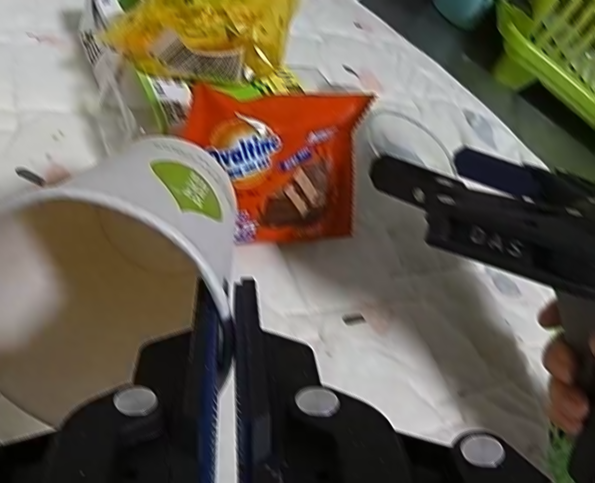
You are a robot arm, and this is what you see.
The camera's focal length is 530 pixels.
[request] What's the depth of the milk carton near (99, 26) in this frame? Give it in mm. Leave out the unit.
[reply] 268
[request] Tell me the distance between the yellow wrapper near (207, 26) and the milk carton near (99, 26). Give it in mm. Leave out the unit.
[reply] 88
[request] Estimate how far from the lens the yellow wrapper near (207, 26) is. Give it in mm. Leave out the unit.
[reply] 223
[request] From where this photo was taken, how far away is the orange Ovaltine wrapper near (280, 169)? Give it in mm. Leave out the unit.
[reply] 243
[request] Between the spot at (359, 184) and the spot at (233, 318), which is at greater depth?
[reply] spot at (359, 184)
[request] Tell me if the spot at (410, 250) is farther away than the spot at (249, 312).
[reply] yes
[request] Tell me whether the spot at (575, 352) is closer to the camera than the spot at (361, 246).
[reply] yes
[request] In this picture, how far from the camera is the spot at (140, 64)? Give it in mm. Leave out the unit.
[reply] 237
